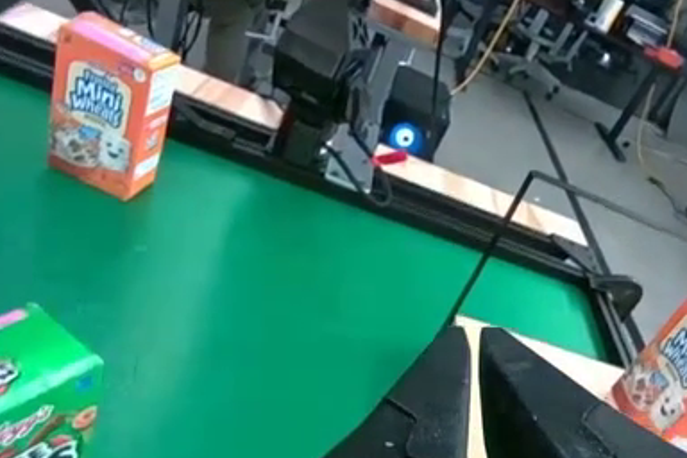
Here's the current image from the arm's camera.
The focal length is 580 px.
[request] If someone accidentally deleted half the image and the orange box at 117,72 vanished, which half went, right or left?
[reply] left
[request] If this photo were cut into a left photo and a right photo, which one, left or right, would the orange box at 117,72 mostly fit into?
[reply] left
